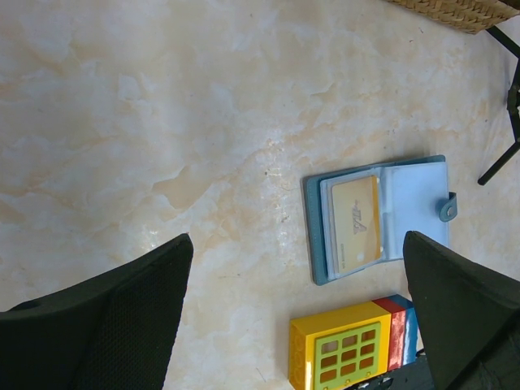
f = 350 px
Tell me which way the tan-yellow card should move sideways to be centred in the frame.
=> left
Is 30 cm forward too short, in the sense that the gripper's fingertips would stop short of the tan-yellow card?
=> no
